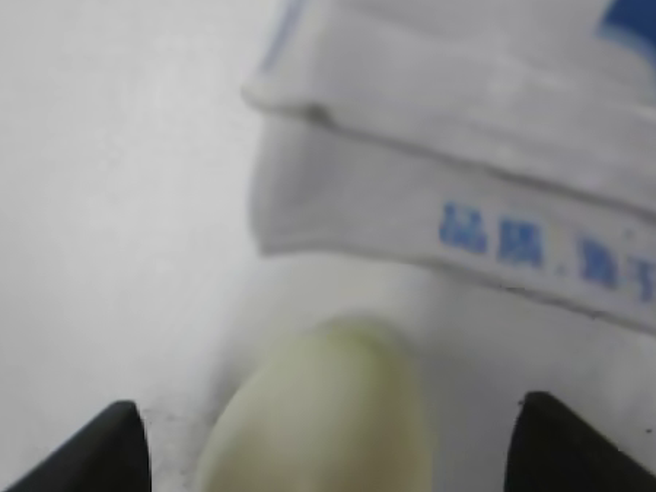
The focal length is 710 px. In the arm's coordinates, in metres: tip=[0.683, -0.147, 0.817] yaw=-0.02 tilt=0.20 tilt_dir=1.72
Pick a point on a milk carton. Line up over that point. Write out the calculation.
Milk carton: at (557, 173)
Going straight down, the gripper lands at: (336, 415)
Error right in the image ≈ 0.042 m
Error up in the image ≈ 0.047 m
Image right, in the arm's axes = (cos(yaw), sin(yaw)) = (cos(-0.02), sin(-0.02)) = (1.000, -0.020)
Image up, in the arm's axes = (-sin(yaw), cos(yaw)) = (0.020, 1.000)
Move = error right × image right + error up × image up = 0.042 × (1.000, -0.020) + 0.047 × (0.020, 1.000) = (0.043, 0.046) m
Target = tip + move = (0.683, -0.147) + (0.043, 0.046) = (0.726, -0.101) m
Length of the move = √(0.043² + 0.046²) = 0.063 m
Lined up before moving (within 0.02 m)? 0.063 ≥ 0.02, so no
